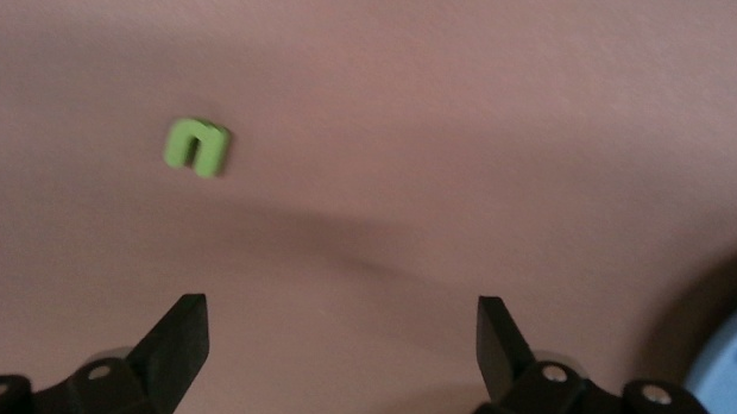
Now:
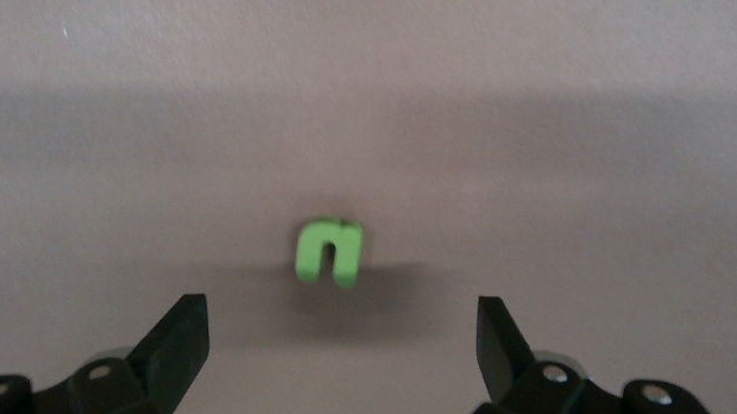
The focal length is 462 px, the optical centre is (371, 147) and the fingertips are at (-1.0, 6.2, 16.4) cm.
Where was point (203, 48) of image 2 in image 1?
out of view
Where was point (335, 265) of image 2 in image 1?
[198, 157]
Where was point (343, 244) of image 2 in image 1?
[208, 141]
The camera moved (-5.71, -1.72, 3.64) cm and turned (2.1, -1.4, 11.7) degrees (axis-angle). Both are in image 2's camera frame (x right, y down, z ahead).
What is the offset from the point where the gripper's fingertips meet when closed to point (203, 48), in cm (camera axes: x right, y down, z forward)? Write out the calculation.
Match in image 1: out of view, so can't triangulate
Depth by eye ≈ 17.1 cm
Right of the camera = (x − centre x) × depth ÷ focal length = (203 − 371) × 17.1 ÷ 462 = -6.2 cm
Down from the camera = (y − centre y) × depth ÷ focal length = (48 − 147) × 17.1 ÷ 462 = -3.7 cm
Offset = (right, down, depth) − fingertips = (-6.2, -3.7, 17.1) − (-1.0, 6.2, 16.4) = (-5.2, -9.9, 0.7) cm
Would closing now pinch that exact spot? no
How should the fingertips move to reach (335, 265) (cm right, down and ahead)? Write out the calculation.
Match in image 1: (198, 157)
Lens distortion: small
Without the rotation = (198, 157) rotated by (-2.1, 1.4, -11.7) degrees = (218, 207)
Shift in x = 218 − 335 = -117 px
Pixels from centre = 218 − 371 = -153 px
Depth = (focal length × move right − pixels from centre × move ahead) ÷ shift = (462 × (-5.71) − (-153) × 3.64) ÷ (-117) = (-2638.02 − (-556.92)) ÷ (-117) = -2081.1 ÷ (-117) = 17.8 cm
Right of the camera = (x − centre x) × depth ÷ focal length = (335 − 371) × 17.8 ÷ 462 = -1.4 cm
Down from the camera = (y − centre y) × depth ÷ focal length = (265 − 147) × 17.8 ÷ 462 = 4.5 cm
Offset = (right, down, depth) − fingertips = (-1.4, 4.5, 17.8) − (-1.0, 6.2, 16.4) = (-0.4, -1.7, 1.4) cm
Would closing now pinch that exact spot? no
